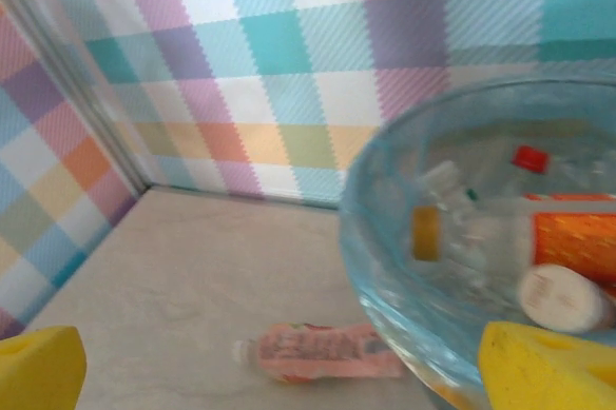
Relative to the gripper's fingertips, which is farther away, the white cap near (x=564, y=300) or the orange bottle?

orange bottle

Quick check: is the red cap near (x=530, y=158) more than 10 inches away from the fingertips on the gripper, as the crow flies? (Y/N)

Y

